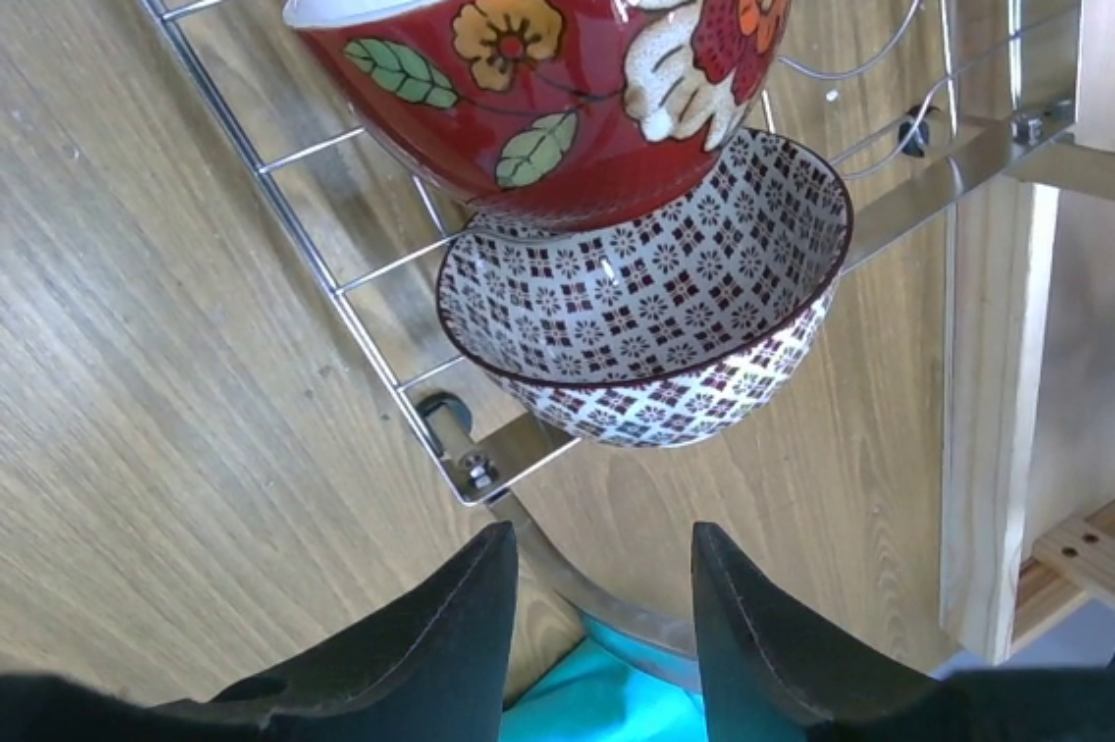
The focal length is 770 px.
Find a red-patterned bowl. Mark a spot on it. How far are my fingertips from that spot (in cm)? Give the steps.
Where the fingertips would meet: at (602, 540), depth ~ 14.9 cm
Red-patterned bowl: at (564, 95), depth ~ 14.3 cm
Forward = object depth - fingertip depth = 14.3 - 14.9 = -0.6 cm
Right of the fingertips ~ -0.7 cm
Down from the fingertips ~ -8.3 cm
Total distance = sqrt(forward**2 + right**2 + down**2) = sqrt((-0.6)**2 + (-0.7)**2 + (-8.3)**2) = 8.4 cm
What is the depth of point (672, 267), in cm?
25.3
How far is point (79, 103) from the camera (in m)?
0.215
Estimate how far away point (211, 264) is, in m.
0.249
